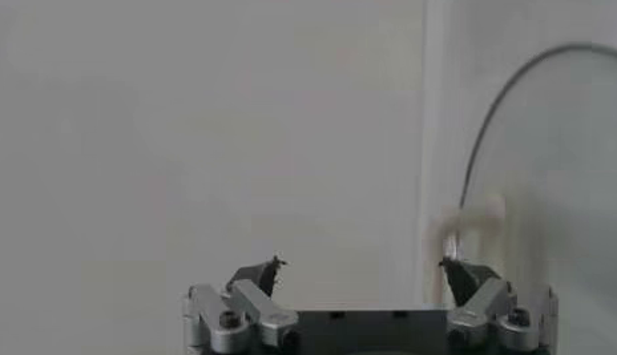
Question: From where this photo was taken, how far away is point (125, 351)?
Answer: 554 mm

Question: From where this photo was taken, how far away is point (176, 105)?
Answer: 553 mm

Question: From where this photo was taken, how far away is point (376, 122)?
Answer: 575 mm

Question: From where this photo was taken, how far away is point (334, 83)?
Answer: 571 mm

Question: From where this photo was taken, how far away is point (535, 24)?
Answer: 275 mm

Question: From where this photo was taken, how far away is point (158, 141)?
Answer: 552 mm

